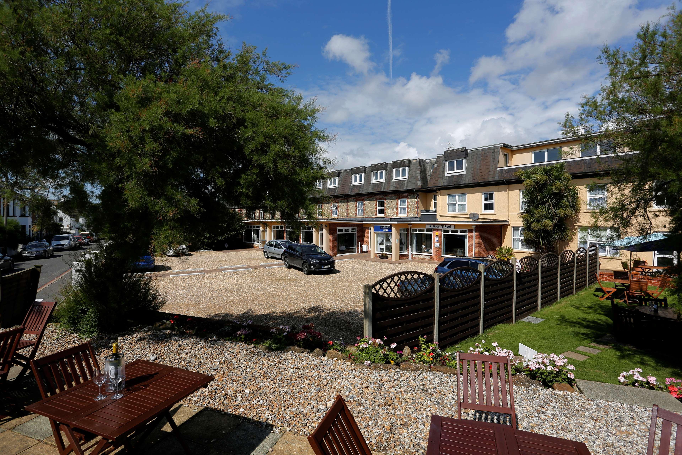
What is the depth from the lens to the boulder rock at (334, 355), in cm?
541.8
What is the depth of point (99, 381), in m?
2.92
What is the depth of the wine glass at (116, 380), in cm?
292.2
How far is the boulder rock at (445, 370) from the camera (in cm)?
514.1
